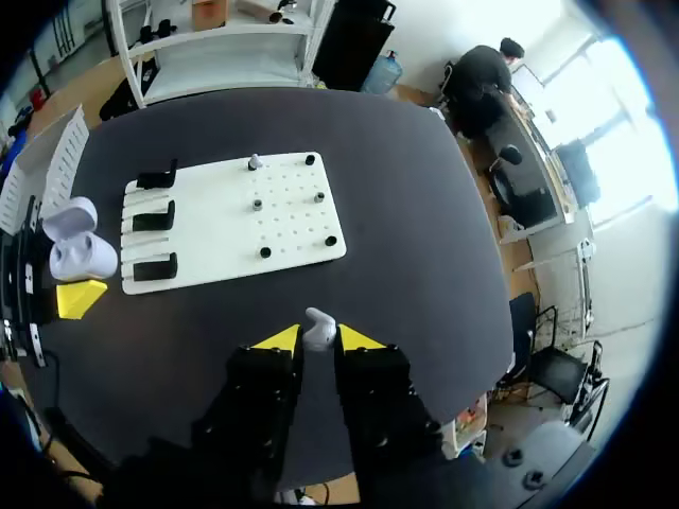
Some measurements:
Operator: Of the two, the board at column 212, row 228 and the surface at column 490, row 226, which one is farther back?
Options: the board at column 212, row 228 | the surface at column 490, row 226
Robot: the surface at column 490, row 226
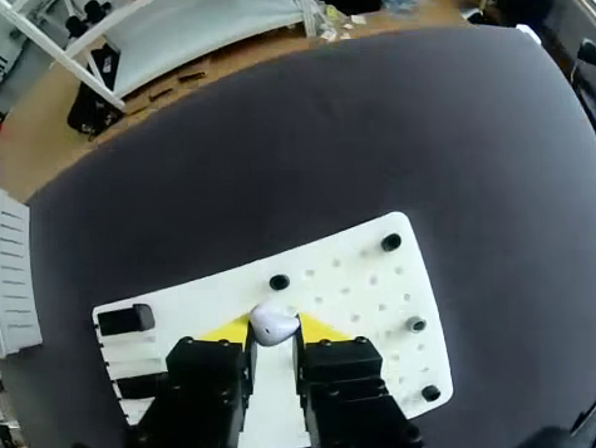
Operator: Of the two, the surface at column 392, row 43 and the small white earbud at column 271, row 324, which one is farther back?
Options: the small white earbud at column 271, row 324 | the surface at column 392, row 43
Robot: the surface at column 392, row 43
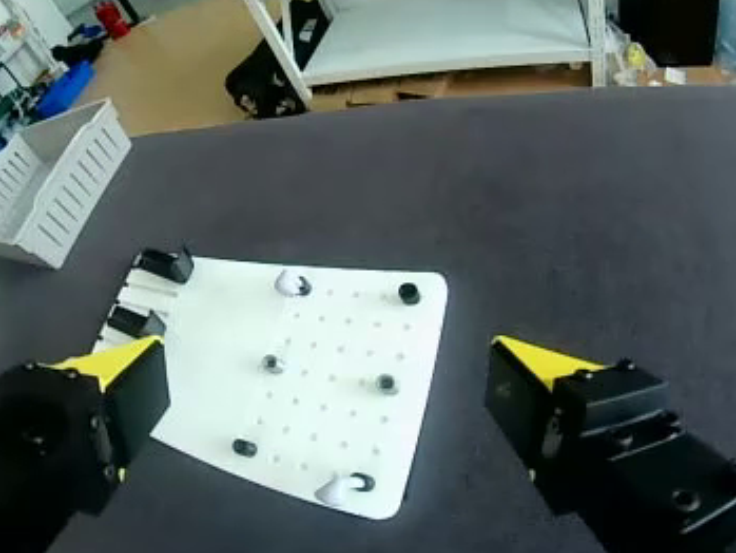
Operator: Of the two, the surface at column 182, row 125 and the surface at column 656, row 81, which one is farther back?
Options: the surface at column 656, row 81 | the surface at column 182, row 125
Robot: the surface at column 182, row 125
